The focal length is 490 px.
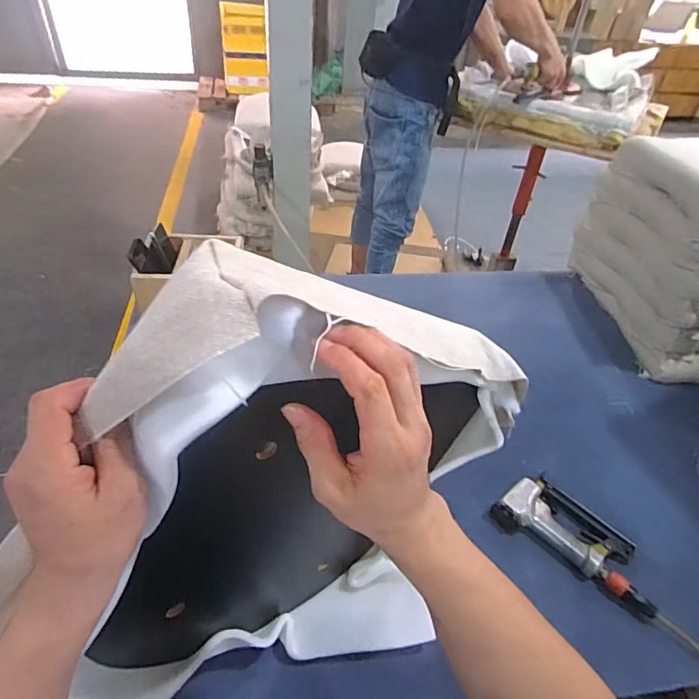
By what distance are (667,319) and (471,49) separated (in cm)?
104.9

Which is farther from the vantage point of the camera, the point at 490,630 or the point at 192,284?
the point at 490,630

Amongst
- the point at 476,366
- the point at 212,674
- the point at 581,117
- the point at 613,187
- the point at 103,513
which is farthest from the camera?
the point at 581,117

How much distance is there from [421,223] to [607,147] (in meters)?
1.439

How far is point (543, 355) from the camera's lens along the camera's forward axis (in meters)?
1.166

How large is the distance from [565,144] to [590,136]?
71mm

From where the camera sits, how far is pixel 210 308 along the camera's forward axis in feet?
0.967

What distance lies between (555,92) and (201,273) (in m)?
1.567

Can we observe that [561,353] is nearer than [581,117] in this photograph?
Yes

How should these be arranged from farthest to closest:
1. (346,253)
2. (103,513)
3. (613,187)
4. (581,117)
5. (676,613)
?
(346,253) → (581,117) → (613,187) → (676,613) → (103,513)

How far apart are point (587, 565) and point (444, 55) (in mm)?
1333

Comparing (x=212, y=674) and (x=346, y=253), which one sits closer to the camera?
(x=212, y=674)

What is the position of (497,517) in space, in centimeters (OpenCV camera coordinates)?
(24.1, 27.6, 80.6)

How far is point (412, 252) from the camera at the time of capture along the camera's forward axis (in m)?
2.505

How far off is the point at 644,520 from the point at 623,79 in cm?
143.3

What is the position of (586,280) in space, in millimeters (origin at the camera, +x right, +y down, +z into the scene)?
(641, -187, 1348)

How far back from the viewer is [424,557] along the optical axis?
35.8 centimetres

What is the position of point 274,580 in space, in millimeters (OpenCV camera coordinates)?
(-106, 324, 688)

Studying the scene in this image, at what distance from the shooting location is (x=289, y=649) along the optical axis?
2.094ft

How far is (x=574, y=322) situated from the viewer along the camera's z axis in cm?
125.6

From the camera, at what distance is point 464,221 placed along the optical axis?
97.18 inches

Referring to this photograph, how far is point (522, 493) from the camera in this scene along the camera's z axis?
82.0 cm

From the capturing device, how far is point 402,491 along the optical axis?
329 millimetres
